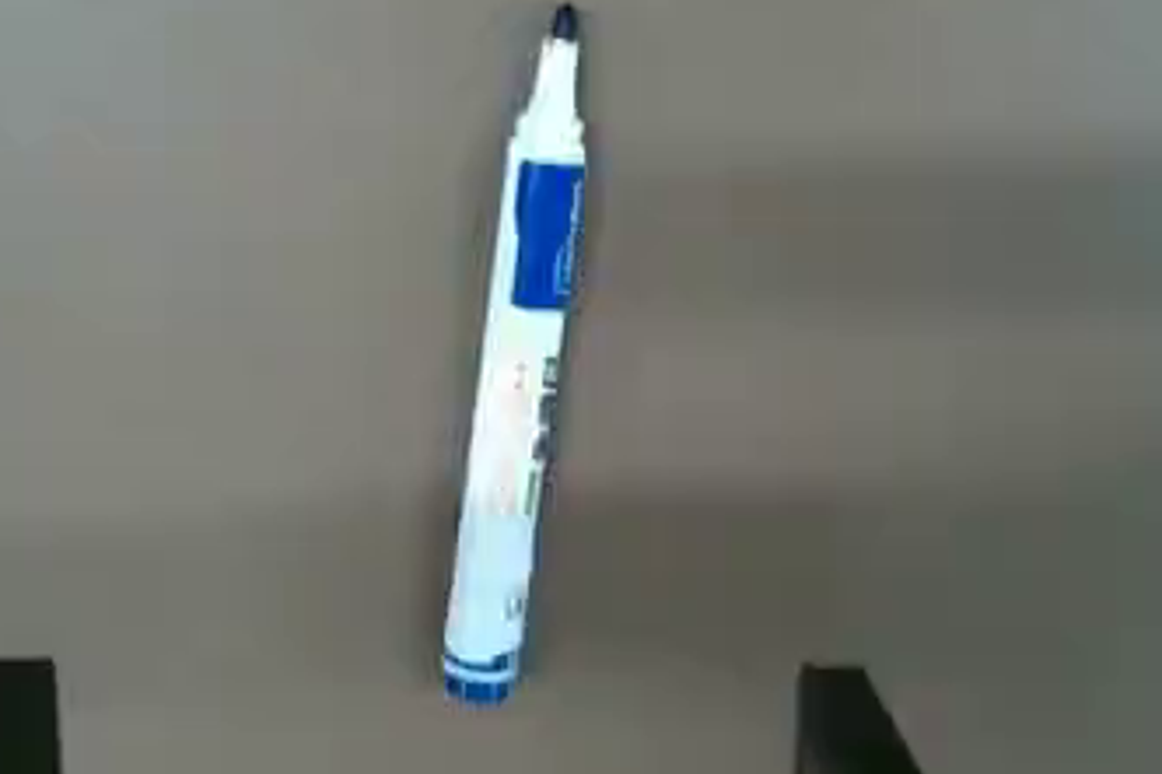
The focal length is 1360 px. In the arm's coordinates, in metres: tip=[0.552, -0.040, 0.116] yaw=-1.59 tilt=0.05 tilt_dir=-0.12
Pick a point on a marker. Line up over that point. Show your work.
Marker: at (544, 180)
Going straight down, the gripper lands at: (471, 466)
Gap right in the picture ≈ 0.015 m
Gap up in the picture ≈ 0.056 m
Picture right, in the arm's axes = (cos(yaw), sin(yaw)) = (cos(-1.59), sin(-1.59)) = (-0.019, -1.000)
Picture up, in the arm's axes = (-sin(yaw), cos(yaw)) = (1.000, -0.019)
Move = gap right * picture right + gap up * picture up = 0.015 * (-0.019, -1.000) + 0.056 * (1.000, -0.019) = (0.056, -0.016) m
Goal = tip + move = (0.552, -0.040) + (0.056, -0.016) = (0.608, -0.056) m
Length of the move = sqrt(0.056^2 + (-0.016)^2) = 0.058 m
Lined up before the move (within 0.02 m)? 0.058 >= 0.02, so no
